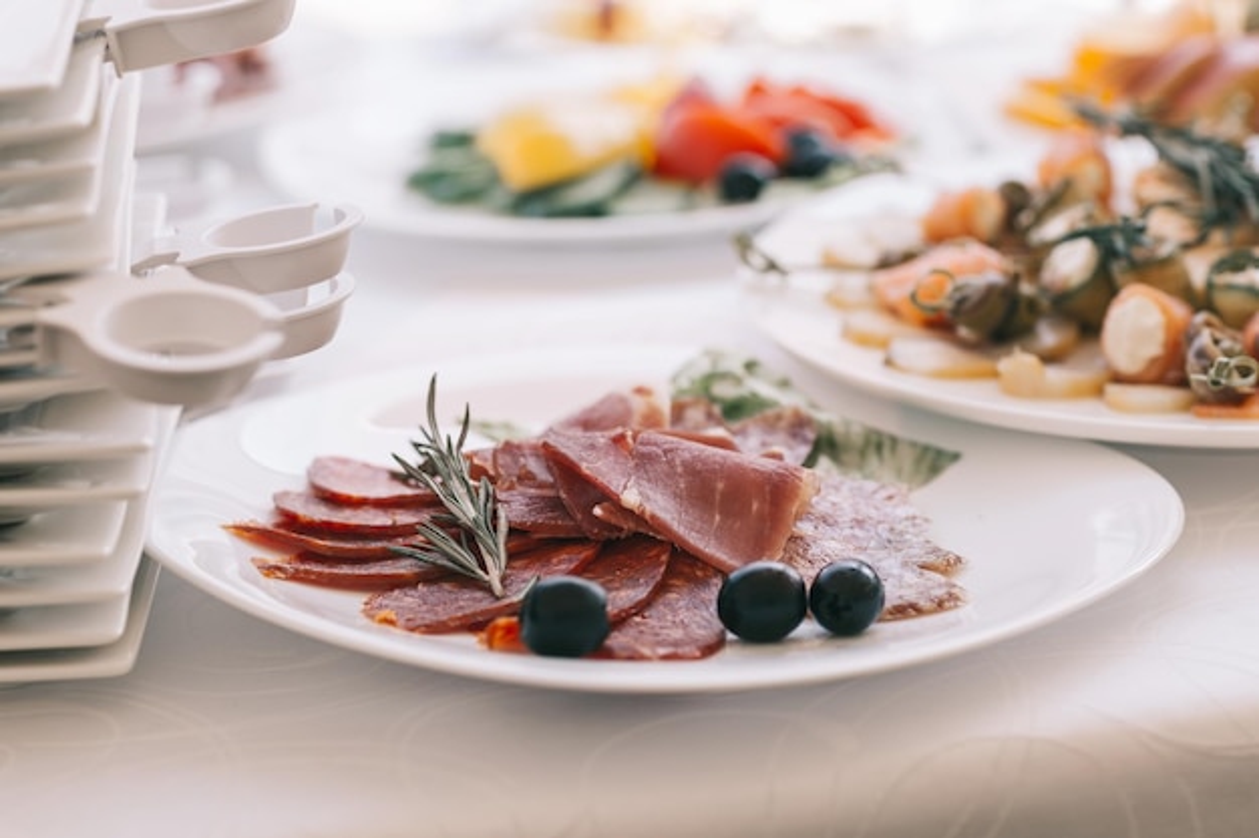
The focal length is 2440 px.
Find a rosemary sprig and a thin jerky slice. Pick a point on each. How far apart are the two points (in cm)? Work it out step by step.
Rosemary sprig: pixel (459, 505), depth ≈ 62.8 cm
Thin jerky slice: pixel (340, 543), depth ≈ 63.7 cm
Gap across the image ≈ 3.3 cm
Depth gap = 63.7 - 62.8 = 0.9 cm
Total distance = sqrt(gap across the image^2 + depth gap^2) = sqrt(3.3^2 + 0.9^2) = 3.4 cm
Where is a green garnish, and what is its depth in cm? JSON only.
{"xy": [831, 431], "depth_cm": 73.2}
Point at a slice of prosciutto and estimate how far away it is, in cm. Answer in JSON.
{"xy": [692, 491], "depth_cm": 62.8}
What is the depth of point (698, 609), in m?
0.60
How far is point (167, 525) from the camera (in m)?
0.63
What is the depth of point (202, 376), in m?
0.52
